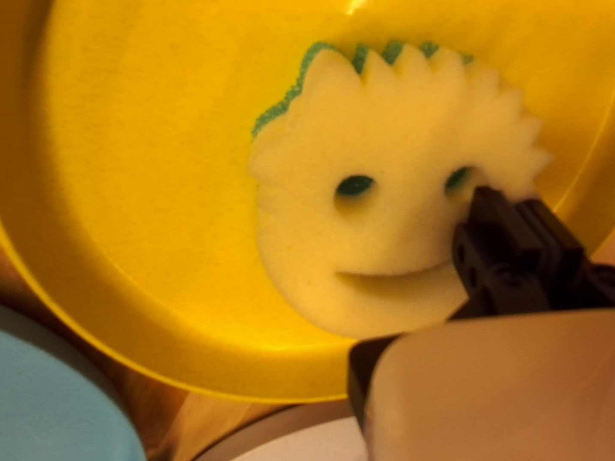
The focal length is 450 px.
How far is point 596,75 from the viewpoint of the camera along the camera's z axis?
0.18 meters

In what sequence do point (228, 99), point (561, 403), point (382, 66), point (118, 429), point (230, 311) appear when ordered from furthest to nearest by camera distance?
1. point (118, 429)
2. point (230, 311)
3. point (228, 99)
4. point (382, 66)
5. point (561, 403)

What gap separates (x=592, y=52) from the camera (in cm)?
17.6

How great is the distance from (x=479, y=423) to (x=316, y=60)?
0.10m

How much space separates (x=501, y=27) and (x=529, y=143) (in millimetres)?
50

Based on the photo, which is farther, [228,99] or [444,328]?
[228,99]

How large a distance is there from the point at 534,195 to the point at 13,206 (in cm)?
16.9

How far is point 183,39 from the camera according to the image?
0.466ft

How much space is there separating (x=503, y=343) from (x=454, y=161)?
81 millimetres

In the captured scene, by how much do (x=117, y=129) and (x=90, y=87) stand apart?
15 mm

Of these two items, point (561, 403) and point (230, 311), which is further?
point (230, 311)

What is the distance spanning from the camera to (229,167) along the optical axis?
0.17 meters

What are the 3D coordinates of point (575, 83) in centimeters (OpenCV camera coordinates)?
(10.9, -6.0, 18.2)

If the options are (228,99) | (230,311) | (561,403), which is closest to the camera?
(561,403)

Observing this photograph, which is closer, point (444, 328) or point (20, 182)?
point (444, 328)

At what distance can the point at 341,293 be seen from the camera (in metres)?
0.16

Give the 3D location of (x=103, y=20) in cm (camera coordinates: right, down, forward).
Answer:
(-6.0, -6.2, 13.4)

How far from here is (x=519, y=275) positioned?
0.11 metres

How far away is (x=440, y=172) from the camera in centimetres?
14.3

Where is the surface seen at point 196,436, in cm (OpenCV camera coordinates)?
(-6.1, 11.4, 25.2)

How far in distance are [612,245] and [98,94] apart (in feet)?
0.87

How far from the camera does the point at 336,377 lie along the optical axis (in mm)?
226

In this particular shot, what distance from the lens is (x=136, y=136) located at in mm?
154
